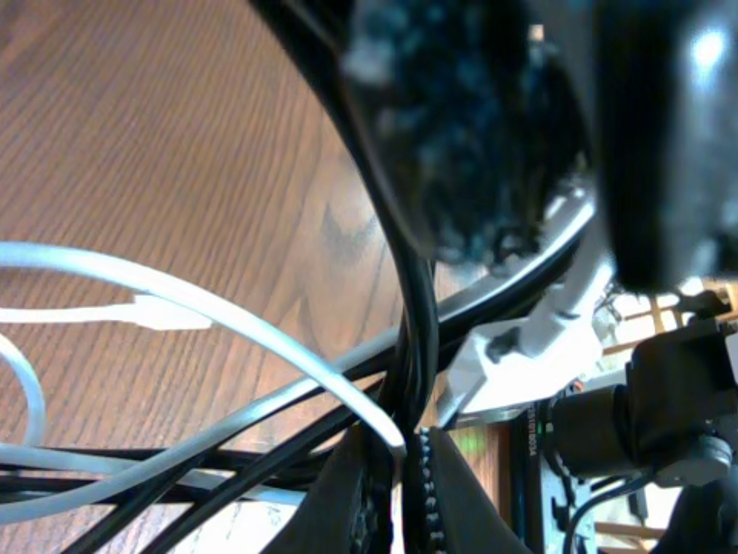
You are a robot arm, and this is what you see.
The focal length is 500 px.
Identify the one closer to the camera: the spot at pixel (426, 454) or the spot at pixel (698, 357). Checking the spot at pixel (426, 454) against the spot at pixel (698, 357), the one with less depth is the spot at pixel (426, 454).
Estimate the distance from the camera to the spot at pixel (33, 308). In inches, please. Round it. From where the picture was taken, the spot at pixel (33, 308) is about 8 inches away.
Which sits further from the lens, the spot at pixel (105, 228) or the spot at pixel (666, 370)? Between the spot at pixel (666, 370) and the spot at pixel (105, 228), the one lying at greater depth is the spot at pixel (666, 370).
